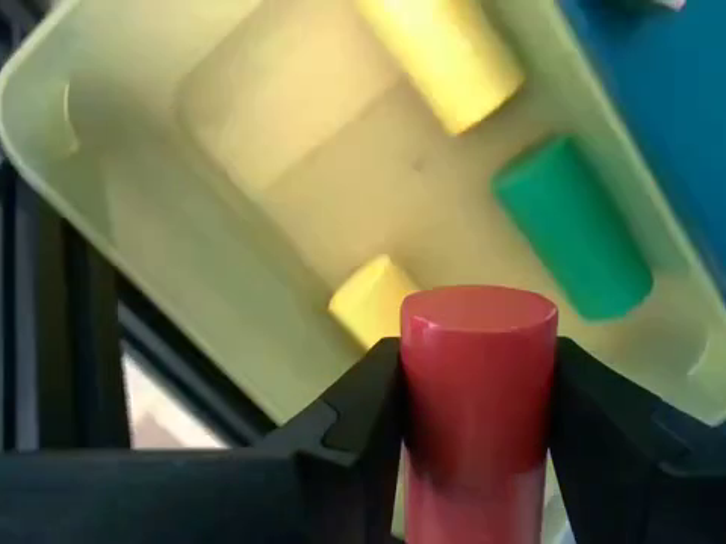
Query: Could you figure out which of pixel 377,275 and pixel 563,455 is farther away?
Result: pixel 377,275
Query: What's the spatial distance between the red cylinder at 477,396 and pixel 359,203?
Result: 12.3 cm
Query: Work out how far pixel 164,88 is from the camera's viewpoint.
Result: 17.8 cm
Query: From where this photo was taken, how far away is the red cylinder at 477,396?
Result: 8.1 cm
Query: Is pixel 112,416 nearer than 21 cm to the camera or not?
Result: yes
